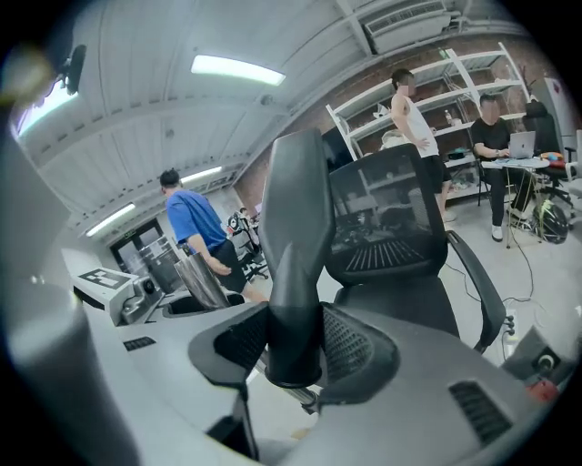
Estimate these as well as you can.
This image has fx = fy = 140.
**Question:** Check whether the distance from the camera to the point at (303, 120) is below 400 centimetres.
**Answer:** yes

**Question:** Check whether the distance from the camera to the point at (346, 207) is below 30 centimetres.
**Answer:** no

**Question:** Check whether the distance from the camera to the point at (263, 284) is below 380 centimetres.
**Answer:** yes

**Question:** Check whether the distance from the camera to the point at (370, 308) is below 100 centimetres.
**Answer:** yes

**Question:** Check whether the distance from the camera to the point at (375, 273) is below 90 centimetres.
**Answer:** yes

**Question:** Check whether the distance from the camera to the point at (379, 292) is below 30 centimetres.
**Answer:** no

**Question:** What is the direct line distance between the point at (250, 245) and the point at (263, 284) in centimetres? Tell me briefly.
**Answer:** That's roughly 70.2 centimetres.

